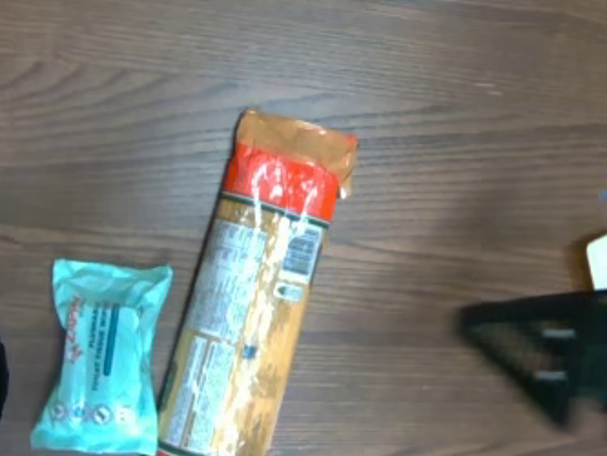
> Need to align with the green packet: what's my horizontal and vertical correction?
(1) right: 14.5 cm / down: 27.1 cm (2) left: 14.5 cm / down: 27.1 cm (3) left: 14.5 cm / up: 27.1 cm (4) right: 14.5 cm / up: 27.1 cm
2
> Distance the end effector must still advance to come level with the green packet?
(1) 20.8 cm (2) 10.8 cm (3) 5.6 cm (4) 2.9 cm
1
